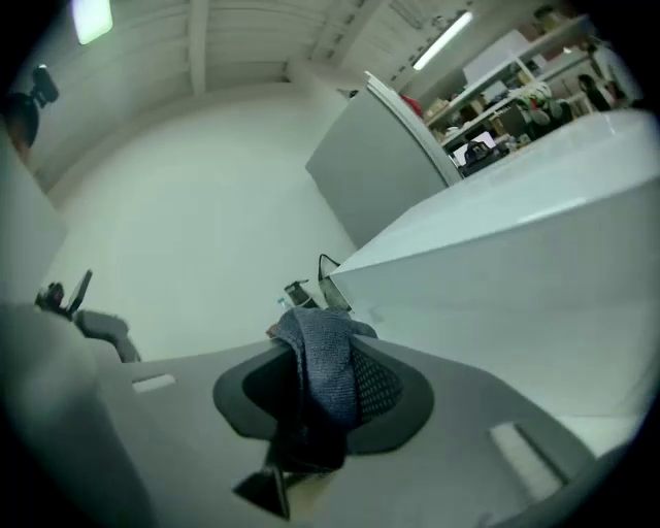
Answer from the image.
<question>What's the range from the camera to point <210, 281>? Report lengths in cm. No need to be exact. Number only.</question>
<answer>61</answer>
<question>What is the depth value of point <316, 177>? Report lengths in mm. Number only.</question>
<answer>779</answer>
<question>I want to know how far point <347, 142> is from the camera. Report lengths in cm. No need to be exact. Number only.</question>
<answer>57</answer>
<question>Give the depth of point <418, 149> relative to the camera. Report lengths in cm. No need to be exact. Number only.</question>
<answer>42</answer>
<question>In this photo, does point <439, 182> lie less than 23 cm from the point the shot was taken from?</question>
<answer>no</answer>
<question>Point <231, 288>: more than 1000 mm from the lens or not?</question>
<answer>no</answer>
